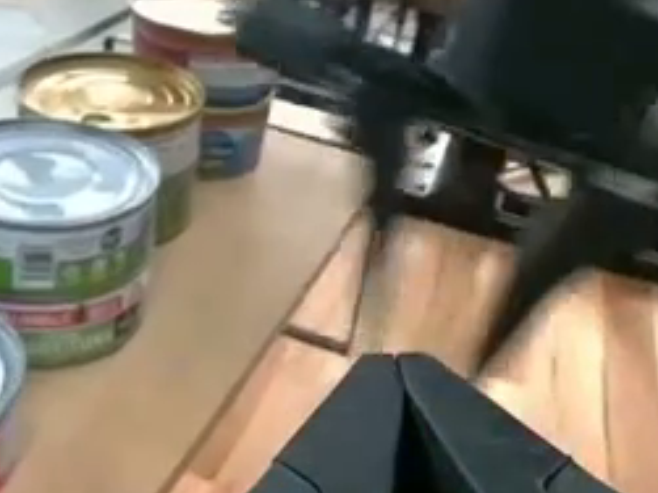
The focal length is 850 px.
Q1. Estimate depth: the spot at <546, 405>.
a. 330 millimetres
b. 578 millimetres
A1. b

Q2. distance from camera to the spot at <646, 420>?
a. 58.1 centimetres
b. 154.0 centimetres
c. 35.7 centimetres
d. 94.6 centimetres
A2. a

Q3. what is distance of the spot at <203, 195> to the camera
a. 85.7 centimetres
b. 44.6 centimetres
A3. b

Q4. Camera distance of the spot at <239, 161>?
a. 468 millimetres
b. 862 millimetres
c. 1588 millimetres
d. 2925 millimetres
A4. a

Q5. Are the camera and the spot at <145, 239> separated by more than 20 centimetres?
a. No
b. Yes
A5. b

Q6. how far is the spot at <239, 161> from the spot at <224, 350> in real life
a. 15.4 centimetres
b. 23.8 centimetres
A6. a

